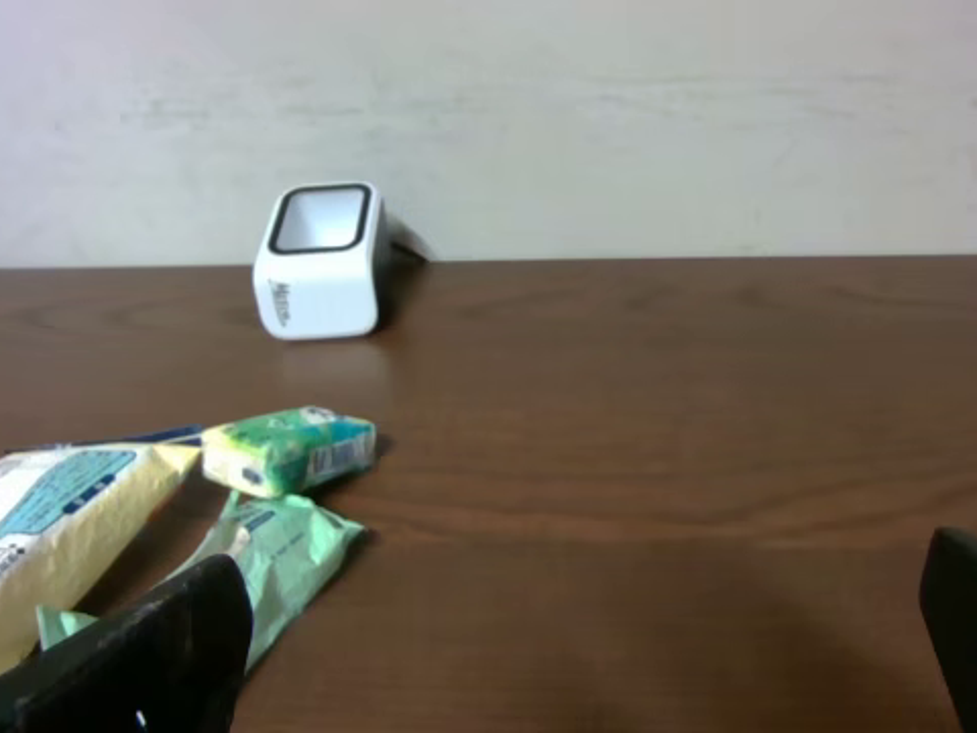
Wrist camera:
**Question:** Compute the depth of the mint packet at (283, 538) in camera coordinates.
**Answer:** The distance from the camera to the mint packet at (283, 538) is 28.7 cm.

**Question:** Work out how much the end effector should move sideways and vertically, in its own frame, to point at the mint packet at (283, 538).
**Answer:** The sideways and vertical offset from the gripper's axis to the mint packet at (283, 538) is 12.6 cm to the left and 11.8 cm down.

